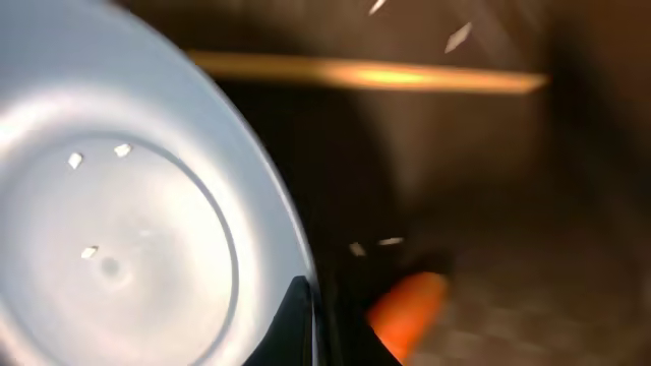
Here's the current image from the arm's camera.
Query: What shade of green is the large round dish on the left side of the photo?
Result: It is not green; it is whitish grey.
Query: is the spot at pixel (409, 303) closer than 0.2 meters to the camera
Result: Yep.
Query: How far is point (114, 113) from where the picture was taken?
Result: Approximately 0.132 meters.
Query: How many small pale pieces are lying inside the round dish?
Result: Three
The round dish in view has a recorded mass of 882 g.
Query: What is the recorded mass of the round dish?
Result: 882 g
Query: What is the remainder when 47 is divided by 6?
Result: 5
Query: What's the spatial distance between the spot at pixel (409, 303) and the plate at pixel (121, 203)?
Result: Approximately 0.123 meters.
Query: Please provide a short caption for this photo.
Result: Pale fragments scattered on and around a dish
Query: how far between point (486, 72) and point (424, 325)
Result: Approximately 0.094 meters.
